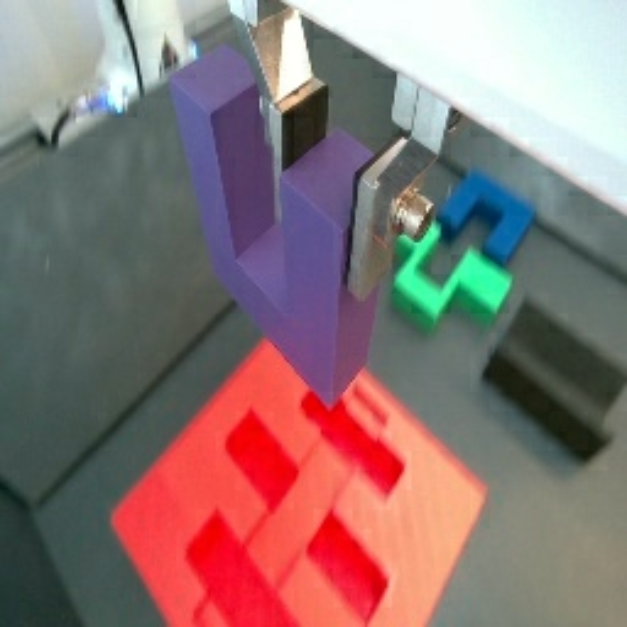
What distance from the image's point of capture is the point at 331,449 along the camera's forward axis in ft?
1.175

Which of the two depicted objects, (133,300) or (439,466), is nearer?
(439,466)

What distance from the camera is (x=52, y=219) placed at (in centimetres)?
37.4

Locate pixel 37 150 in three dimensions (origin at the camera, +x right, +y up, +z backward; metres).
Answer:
(-0.476, 0.221, -0.674)

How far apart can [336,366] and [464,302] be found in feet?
1.146

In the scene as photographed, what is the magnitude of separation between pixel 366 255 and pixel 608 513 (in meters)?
0.403

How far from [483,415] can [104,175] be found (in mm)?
452

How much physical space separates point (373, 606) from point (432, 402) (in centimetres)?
17.3

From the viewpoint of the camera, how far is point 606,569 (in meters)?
0.351

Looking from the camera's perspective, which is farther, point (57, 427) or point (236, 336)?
point (236, 336)

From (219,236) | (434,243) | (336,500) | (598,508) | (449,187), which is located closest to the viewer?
(219,236)

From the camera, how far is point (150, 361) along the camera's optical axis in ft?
1.414

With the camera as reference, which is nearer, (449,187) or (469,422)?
(469,422)

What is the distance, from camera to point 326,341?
0.175m

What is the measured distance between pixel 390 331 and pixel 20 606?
1.314 ft

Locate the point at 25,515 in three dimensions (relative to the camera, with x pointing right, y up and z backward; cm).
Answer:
(-26.9, -14.3, -36.4)

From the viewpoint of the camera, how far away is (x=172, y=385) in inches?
17.27

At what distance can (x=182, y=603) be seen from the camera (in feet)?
0.959

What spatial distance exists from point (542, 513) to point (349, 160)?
36.7cm

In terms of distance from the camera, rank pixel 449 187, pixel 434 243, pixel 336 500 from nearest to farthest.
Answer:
pixel 336 500 < pixel 434 243 < pixel 449 187

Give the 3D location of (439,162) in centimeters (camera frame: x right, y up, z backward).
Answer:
(21.8, 18.8, -62.4)

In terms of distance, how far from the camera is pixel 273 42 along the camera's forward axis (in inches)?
4.98

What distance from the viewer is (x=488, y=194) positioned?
54.2 cm
